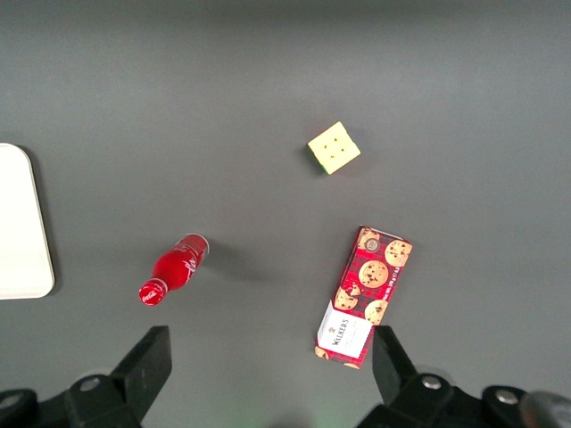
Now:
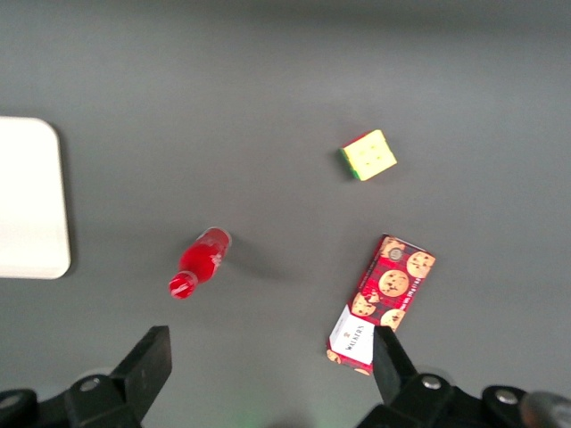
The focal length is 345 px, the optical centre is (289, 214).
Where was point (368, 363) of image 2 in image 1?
[357, 357]
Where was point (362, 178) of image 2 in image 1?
[329, 172]
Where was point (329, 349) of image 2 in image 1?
[317, 346]
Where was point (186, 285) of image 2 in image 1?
[155, 292]
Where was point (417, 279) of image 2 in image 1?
[396, 268]
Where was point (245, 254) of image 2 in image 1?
[224, 258]
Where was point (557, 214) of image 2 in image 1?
[533, 190]
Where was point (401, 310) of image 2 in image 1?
[384, 301]
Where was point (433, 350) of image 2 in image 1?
[423, 339]
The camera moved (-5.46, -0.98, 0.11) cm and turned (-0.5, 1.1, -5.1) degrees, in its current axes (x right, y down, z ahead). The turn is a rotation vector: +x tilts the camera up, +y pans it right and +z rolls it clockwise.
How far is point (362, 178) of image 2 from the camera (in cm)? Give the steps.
In image 1: (329, 172)
Lens distortion: small
With the camera's turn undone = (329, 172) rotated by (0.5, -1.1, 5.1) degrees = (326, 172)
Parallax in x = 326 − 362 = -36 px
Pixels from centre = 326 − 289 = 37 px
Depth = (focal length × move right − pixels from centre × move ahead) / parallax = (345 × (-5.46) − 37 × 0.11) / (-36) = (-1883.7 − 4.07) / (-36) = -1887.77 / (-36) = 52.4 cm
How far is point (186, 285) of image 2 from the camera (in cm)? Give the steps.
In image 1: (155, 292)
Lens distortion: small
With the camera's turn undone = (155, 292) rotated by (0.5, -1.1, 5.1) degrees = (141, 277)
Parallax in x = 141 − 186 = -45 px
Pixels from centre = 141 − 289 = -148 px
Depth = (focal length × move right − pixels from centre × move ahead) / parallax = (345 × (-5.46) − (-148) × 0.11) / (-45) = (-1883.7 − (-16.28)) / (-45) = -1867.42 / (-45) = 41.5 cm
